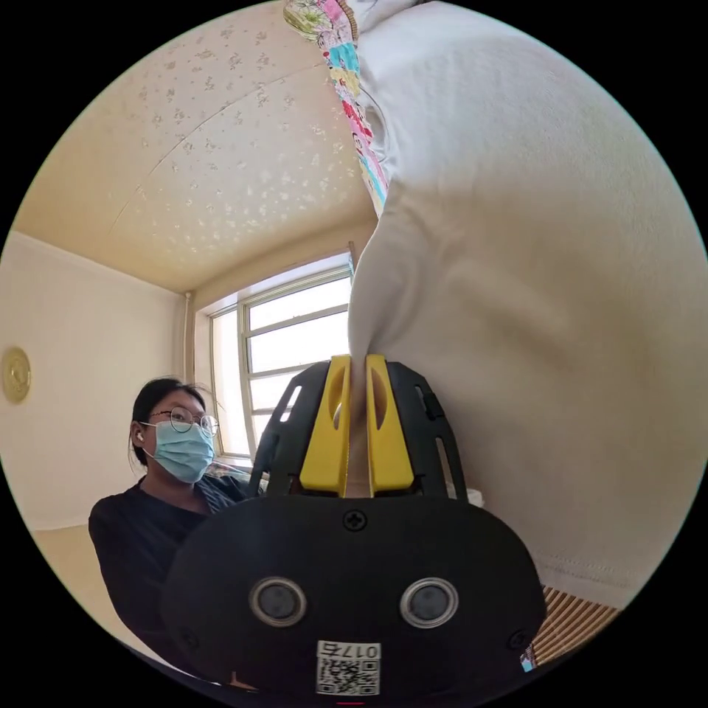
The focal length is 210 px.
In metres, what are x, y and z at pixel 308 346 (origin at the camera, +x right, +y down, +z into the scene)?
(-0.404, -0.134, 1.964)

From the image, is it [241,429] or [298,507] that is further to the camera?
[241,429]

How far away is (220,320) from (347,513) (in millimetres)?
2888

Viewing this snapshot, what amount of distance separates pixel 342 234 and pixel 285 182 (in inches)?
27.35

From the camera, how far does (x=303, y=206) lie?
1.370 meters

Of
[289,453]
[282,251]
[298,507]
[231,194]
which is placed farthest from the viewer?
[282,251]

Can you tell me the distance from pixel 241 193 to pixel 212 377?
6.804ft

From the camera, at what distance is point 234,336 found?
222.6cm

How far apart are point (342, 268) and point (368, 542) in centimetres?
204.9

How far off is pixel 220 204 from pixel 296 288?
1099 mm

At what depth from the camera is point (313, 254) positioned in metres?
1.733

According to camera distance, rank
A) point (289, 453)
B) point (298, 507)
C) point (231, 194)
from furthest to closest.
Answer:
1. point (231, 194)
2. point (289, 453)
3. point (298, 507)

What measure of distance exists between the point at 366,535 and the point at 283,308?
7.352ft

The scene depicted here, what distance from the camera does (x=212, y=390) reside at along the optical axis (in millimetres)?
2229

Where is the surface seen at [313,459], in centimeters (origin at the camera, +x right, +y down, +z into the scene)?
(-1.3, 3.4, 6.5)

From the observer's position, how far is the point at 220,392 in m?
2.229

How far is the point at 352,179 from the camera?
3.849 ft

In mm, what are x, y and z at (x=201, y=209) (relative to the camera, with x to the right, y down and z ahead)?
(-1170, -1185, 1098)

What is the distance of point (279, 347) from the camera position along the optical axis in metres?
2.047

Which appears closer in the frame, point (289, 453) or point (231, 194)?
point (289, 453)

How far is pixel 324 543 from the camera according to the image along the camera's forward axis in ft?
0.127

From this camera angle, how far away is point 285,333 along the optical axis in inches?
80.46

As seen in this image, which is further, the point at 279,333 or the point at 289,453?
the point at 279,333
